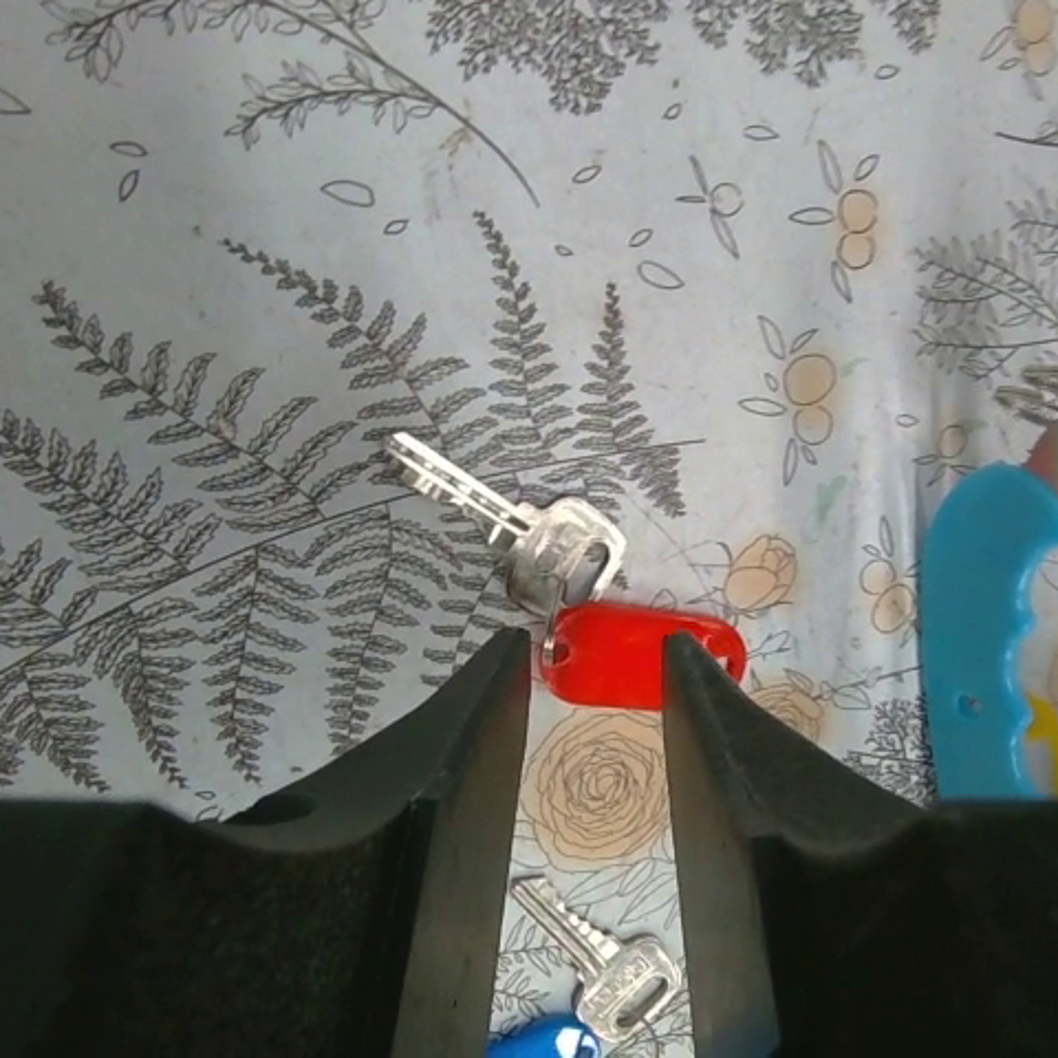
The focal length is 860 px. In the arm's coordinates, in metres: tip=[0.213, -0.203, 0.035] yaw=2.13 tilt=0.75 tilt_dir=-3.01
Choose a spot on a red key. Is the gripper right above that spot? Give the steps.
Red key: pixel (609, 649)
Going straight down, the gripper lands at: (546, 609)
Gap right in the image ≈ 0.011 m
Gap up in the image ≈ -0.008 m
Image right, in the arm's axes = (cos(yaw), sin(yaw)) = (cos(2.13), sin(2.13)) = (-0.531, 0.848)
Image up, in the arm's axes = (-sin(yaw), cos(yaw)) = (-0.848, -0.531)
Move = gap right × image right + gap up × image up = 0.011 × (-0.531, 0.848) + (-0.008) × (-0.848, -0.531) = (0.001, 0.014) m
New position = tip + move = (0.213, -0.203) + (0.001, 0.014) = (0.214, -0.189) m
Distance to move = √(0.001² + 0.014²) = 0.014 m
Lined up (within 0.02 m)? 0.014 < 0.02, so yes
